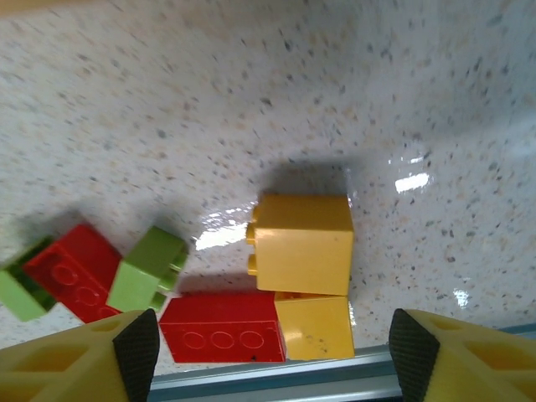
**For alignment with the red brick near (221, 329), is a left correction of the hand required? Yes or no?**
yes

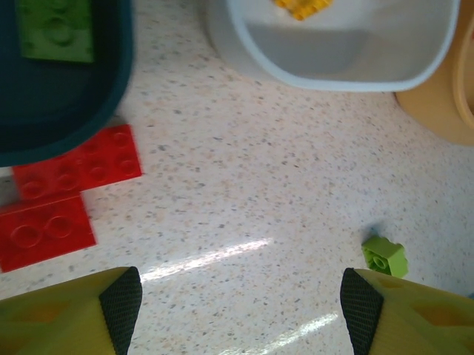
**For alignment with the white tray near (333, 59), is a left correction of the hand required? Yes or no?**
no

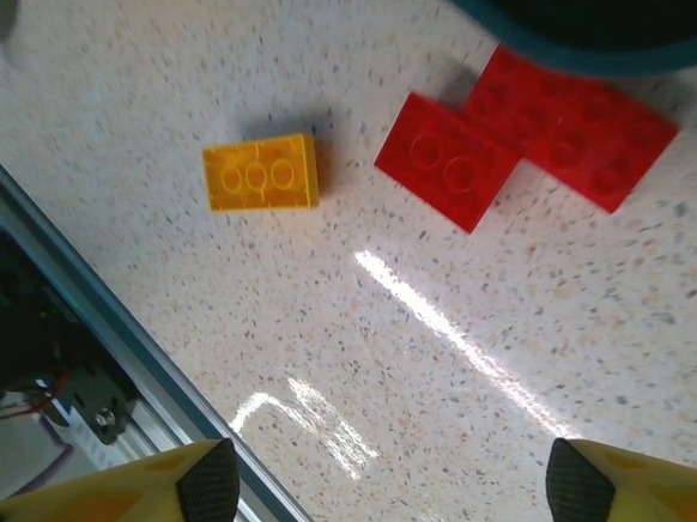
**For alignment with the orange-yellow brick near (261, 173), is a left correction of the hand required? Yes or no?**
yes

